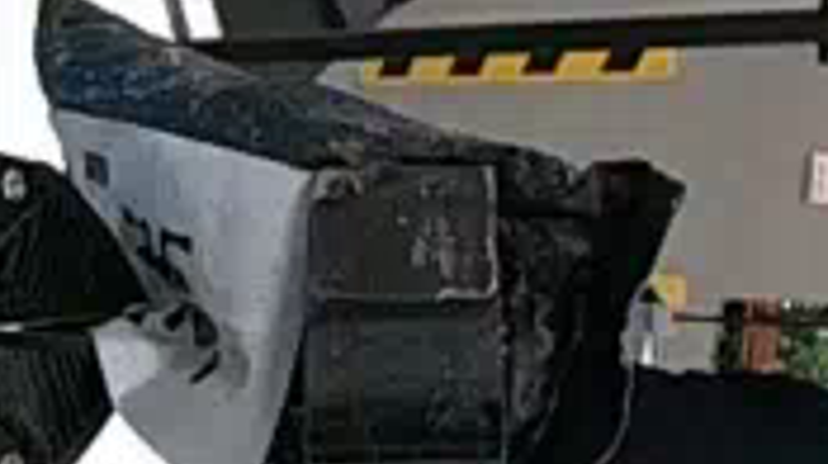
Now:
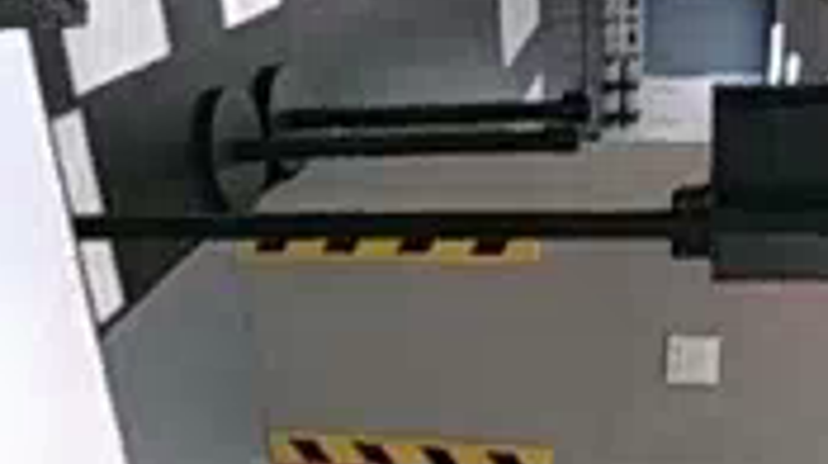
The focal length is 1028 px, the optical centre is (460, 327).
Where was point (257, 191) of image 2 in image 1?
[378, 12]
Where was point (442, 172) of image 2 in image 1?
out of view
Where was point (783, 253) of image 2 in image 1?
out of view
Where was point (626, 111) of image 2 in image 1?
out of view
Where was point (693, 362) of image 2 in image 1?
out of view
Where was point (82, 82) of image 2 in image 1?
out of view
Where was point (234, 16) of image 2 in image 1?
out of view
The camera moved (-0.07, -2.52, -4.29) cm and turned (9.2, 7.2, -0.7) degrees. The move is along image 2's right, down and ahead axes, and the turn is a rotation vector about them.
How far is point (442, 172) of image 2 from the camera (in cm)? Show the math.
Match in image 1: out of view, so can't triangulate
Depth by eye ≈ 282.8 cm
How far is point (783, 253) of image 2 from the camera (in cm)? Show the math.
Match in image 1: out of view, so can't triangulate
Depth by eye ≈ 172.7 cm
